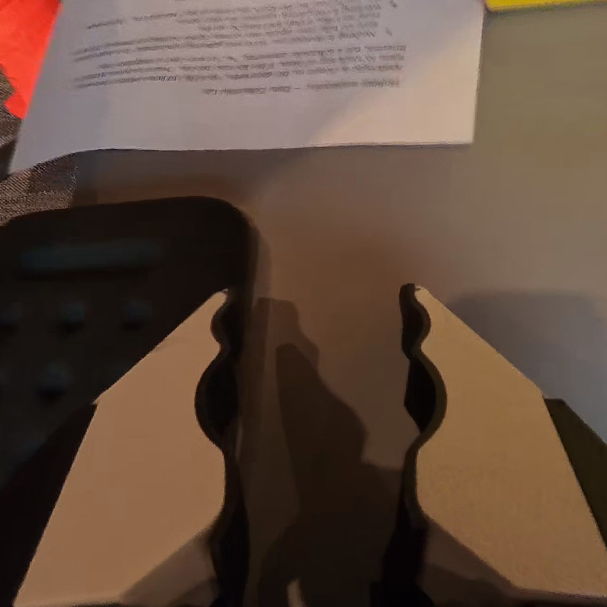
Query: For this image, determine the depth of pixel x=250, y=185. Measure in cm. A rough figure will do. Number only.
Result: 20
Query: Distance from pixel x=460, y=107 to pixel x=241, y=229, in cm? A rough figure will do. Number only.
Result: 9
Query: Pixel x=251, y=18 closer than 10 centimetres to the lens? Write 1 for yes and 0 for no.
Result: 0
